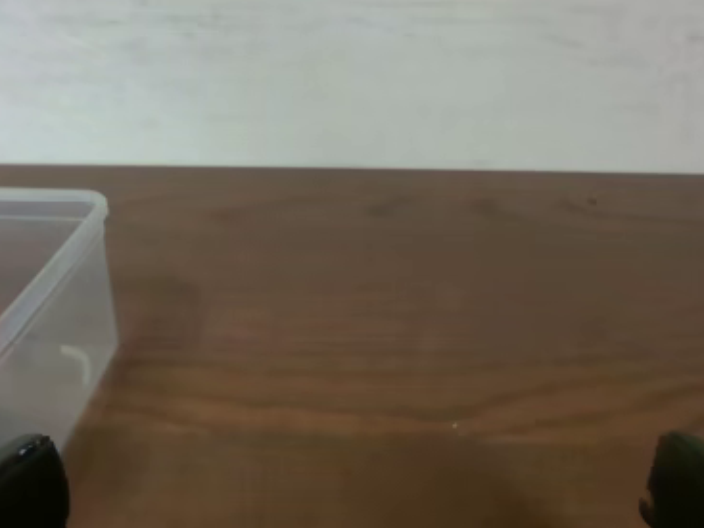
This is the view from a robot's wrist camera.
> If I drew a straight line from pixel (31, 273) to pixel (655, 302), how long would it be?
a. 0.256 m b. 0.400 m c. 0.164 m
b.
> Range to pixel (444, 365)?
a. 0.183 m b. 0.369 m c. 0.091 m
b.
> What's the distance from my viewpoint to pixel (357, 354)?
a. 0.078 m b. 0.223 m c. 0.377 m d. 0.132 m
c.
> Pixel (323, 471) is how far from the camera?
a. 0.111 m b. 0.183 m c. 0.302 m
c.
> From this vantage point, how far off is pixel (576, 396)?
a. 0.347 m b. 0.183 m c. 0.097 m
a.
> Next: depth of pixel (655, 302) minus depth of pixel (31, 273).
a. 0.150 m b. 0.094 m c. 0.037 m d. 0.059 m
d.
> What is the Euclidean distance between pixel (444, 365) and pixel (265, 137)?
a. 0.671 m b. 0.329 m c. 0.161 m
b.
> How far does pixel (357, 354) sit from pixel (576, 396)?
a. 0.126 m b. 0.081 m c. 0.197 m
a.
